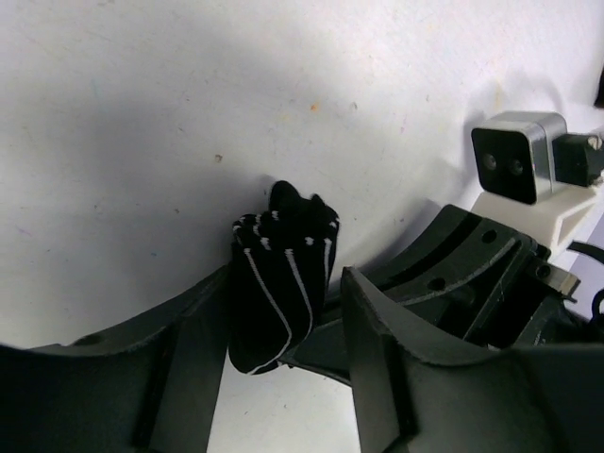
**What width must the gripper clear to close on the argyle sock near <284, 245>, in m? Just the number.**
0.036

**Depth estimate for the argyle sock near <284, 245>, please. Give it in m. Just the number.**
0.125

